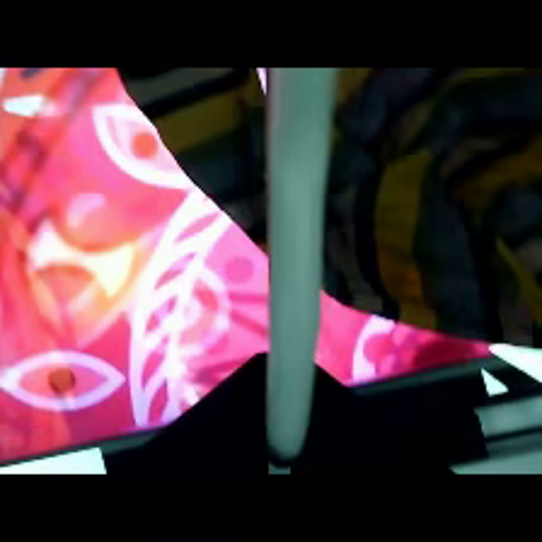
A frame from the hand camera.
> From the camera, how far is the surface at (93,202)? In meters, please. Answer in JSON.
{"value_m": 0.458}
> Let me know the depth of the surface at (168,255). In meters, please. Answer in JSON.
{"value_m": 0.456}
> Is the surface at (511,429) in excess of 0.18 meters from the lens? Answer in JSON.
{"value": true}
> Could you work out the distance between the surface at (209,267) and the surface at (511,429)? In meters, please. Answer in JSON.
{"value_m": 0.259}
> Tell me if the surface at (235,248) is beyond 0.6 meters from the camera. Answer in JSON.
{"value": false}
